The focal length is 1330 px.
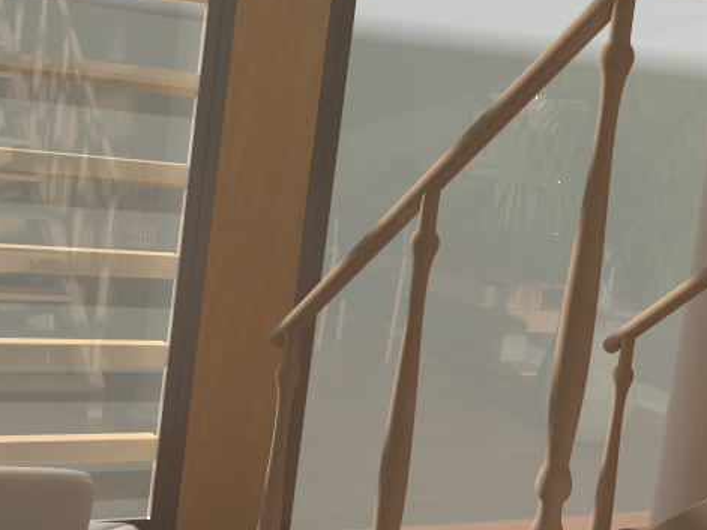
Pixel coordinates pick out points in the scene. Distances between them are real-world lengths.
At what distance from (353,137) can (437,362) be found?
96 centimetres

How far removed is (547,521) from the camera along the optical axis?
203cm

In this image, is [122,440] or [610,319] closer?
[122,440]

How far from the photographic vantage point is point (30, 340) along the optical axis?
13.8 feet

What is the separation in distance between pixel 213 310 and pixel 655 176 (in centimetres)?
204

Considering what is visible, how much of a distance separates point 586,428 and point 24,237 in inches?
100

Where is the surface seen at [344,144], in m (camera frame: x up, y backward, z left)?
(0.43, -4.71, 0.03)

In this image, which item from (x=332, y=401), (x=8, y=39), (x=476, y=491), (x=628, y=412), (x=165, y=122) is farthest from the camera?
(x=628, y=412)

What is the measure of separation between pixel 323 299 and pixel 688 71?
3.34 meters

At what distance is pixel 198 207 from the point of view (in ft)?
14.6

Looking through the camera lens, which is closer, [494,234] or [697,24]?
[494,234]

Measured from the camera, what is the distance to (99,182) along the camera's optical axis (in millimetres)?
4246

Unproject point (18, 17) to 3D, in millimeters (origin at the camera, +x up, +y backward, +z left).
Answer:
(756, -4019, 1022)

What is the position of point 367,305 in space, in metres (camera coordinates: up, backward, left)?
(-0.15, -4.88, -0.05)

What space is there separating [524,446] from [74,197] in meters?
2.18

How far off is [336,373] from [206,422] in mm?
542

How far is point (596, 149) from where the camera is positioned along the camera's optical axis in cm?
197

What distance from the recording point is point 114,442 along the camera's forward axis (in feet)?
14.5

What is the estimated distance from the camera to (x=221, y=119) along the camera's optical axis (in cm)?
443

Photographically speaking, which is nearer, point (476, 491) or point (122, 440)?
point (122, 440)

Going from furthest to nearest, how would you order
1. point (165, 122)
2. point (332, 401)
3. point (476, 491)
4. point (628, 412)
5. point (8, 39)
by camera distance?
point (628, 412)
point (476, 491)
point (332, 401)
point (165, 122)
point (8, 39)

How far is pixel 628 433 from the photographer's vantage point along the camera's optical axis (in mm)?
5676

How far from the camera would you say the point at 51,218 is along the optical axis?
4.18m
